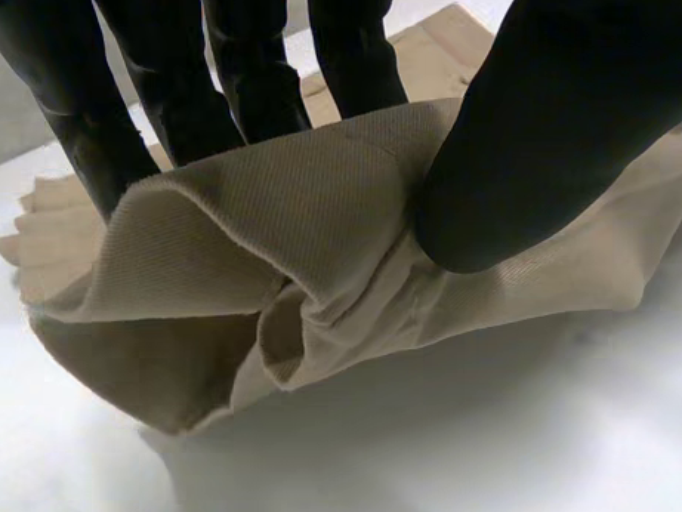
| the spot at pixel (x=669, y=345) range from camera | 0.231 meters |
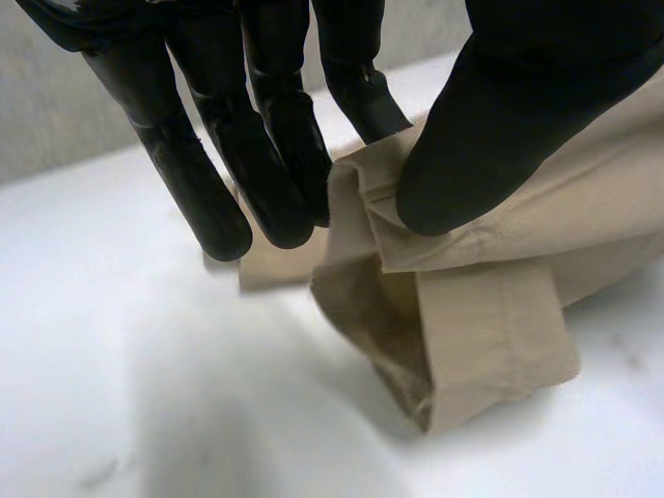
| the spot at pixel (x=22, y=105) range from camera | 0.569 meters |
